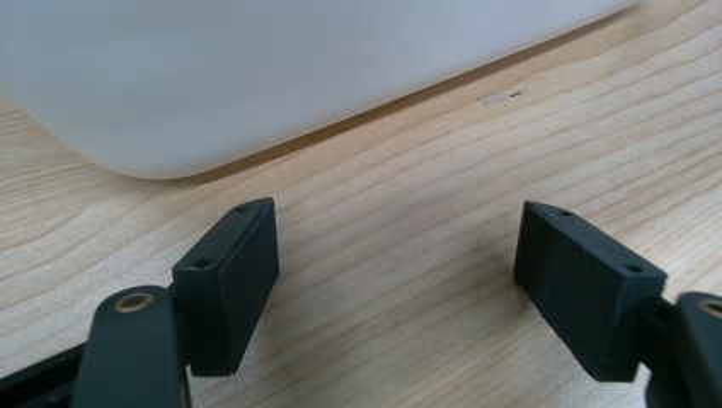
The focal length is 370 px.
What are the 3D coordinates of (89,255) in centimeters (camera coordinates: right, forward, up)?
(-8.0, 10.8, -1.5)

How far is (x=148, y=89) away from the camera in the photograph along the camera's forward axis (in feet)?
0.267

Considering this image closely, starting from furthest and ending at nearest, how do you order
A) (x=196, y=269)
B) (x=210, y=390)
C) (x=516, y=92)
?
(x=516, y=92) → (x=210, y=390) → (x=196, y=269)

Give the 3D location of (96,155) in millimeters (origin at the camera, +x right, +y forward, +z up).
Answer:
(-71, 98, 13)

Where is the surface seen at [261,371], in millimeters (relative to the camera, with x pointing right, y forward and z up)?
(-25, 93, -42)

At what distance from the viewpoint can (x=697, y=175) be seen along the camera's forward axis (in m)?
0.122

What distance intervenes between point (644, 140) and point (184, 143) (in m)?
0.151

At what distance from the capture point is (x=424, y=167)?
0.124m

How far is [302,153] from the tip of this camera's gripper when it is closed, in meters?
0.041

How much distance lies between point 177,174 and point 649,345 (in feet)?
0.383

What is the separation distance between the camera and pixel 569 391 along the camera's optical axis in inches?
3.58

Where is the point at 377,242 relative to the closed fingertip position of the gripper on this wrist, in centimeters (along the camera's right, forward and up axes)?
(-0.5, -0.3, -0.4)

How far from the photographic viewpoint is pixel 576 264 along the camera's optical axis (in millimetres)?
70

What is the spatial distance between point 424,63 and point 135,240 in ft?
0.342

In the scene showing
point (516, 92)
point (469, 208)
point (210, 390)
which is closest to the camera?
point (210, 390)

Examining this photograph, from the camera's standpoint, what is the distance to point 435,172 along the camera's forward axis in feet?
0.402

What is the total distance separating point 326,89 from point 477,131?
0.190 ft

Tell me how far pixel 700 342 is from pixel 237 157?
11.0 cm

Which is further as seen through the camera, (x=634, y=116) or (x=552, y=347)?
(x=634, y=116)

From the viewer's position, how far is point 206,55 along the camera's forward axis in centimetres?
8.0

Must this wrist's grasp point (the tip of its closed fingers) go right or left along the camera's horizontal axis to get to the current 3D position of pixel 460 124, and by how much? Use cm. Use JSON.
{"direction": "right", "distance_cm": 2.6}

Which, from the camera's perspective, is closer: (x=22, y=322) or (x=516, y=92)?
(x=22, y=322)

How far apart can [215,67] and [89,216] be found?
69mm

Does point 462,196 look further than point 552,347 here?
Yes

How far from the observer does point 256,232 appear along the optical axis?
78 mm

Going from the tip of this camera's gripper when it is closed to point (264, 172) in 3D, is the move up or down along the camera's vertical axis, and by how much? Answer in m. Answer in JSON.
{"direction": "up", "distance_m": 0.018}

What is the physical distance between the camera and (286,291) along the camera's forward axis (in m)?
0.103
